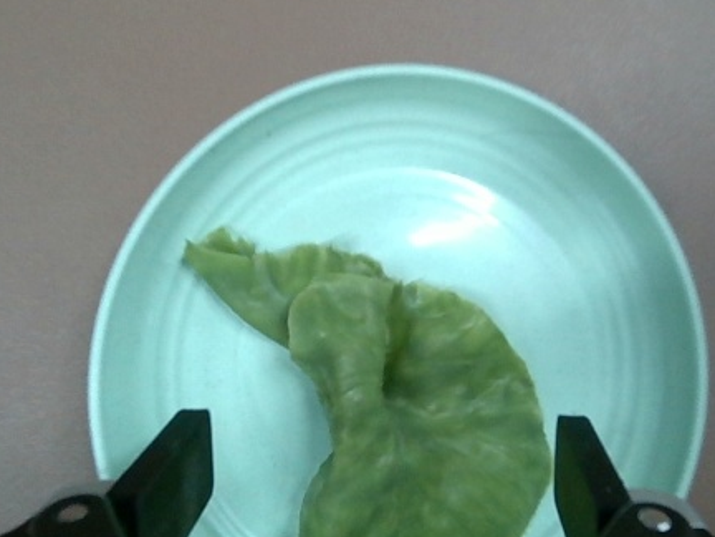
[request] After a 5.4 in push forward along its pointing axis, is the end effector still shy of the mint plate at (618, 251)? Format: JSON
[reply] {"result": false}
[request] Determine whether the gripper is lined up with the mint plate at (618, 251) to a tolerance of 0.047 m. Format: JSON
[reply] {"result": false}
